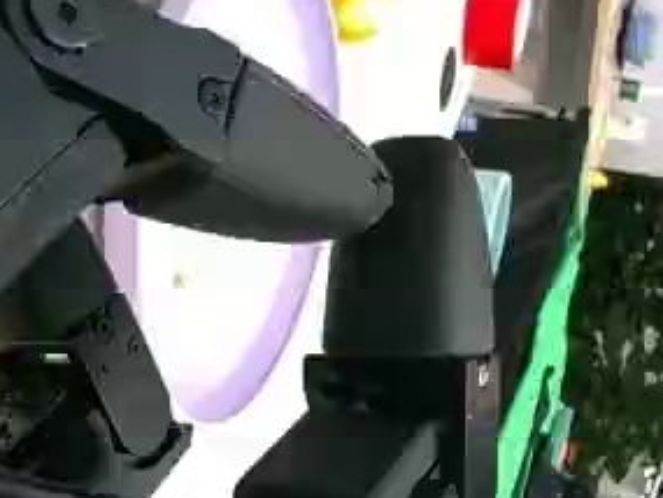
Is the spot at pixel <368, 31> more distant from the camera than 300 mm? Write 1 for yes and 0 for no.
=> 1
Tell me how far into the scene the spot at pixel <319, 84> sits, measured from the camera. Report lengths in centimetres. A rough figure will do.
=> approx. 47 cm
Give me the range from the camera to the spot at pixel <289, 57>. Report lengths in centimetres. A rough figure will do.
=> approx. 45 cm
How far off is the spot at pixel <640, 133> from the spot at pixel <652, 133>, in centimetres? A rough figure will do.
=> approx. 8 cm
